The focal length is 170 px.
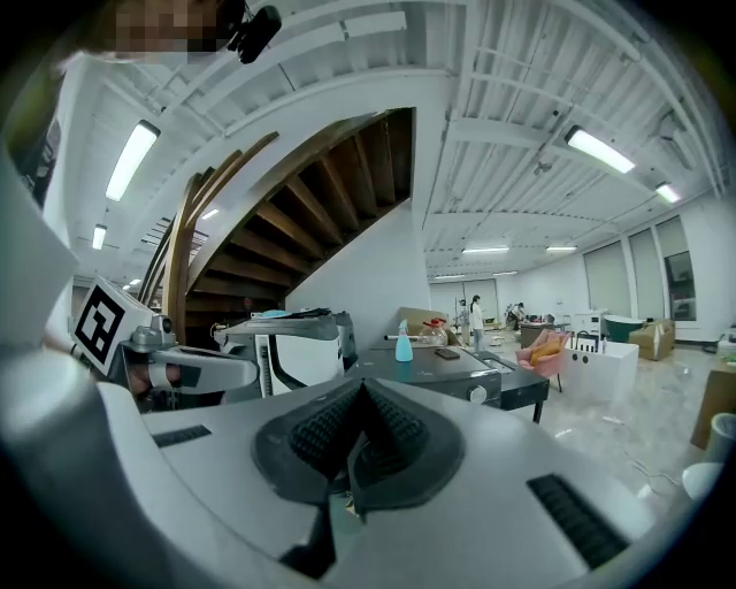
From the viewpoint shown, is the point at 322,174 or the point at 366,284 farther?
the point at 366,284

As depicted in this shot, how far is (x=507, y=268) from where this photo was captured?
4798 mm

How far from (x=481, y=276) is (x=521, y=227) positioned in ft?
8.507

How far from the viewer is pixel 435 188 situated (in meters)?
1.711

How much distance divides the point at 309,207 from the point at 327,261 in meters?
0.932

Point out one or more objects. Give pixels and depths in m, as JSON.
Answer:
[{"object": "dial", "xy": [480, 394], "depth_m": 0.491}]

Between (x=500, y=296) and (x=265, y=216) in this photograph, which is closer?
(x=265, y=216)

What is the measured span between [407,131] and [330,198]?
91.8cm

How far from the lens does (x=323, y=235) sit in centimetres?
183.6

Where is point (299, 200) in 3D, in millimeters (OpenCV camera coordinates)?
(-529, -686, 1177)

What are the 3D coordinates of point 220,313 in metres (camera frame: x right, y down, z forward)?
(-1.650, 0.252, 1.559)

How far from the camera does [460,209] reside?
2.601 metres

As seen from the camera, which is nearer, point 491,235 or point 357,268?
point 357,268

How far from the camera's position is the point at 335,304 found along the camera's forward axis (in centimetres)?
214.6

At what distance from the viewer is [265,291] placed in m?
1.936

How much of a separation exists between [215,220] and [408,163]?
188.1 cm

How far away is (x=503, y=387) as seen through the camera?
0.899 meters

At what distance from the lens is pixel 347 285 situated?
7.054 ft
